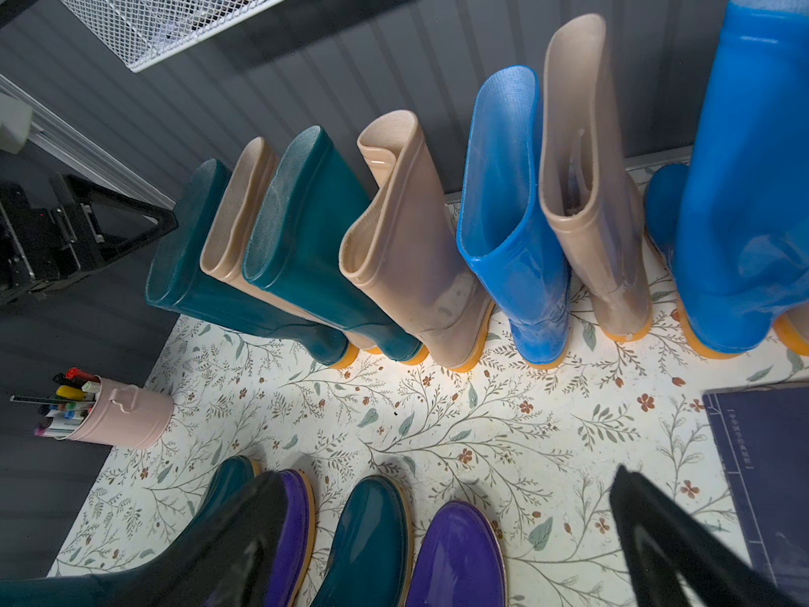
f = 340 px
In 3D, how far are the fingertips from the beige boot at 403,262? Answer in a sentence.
From the end effector fingertips to the beige boot at 403,262 it is 192 mm.
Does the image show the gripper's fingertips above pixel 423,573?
Yes.
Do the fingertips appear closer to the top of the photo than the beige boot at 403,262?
No.
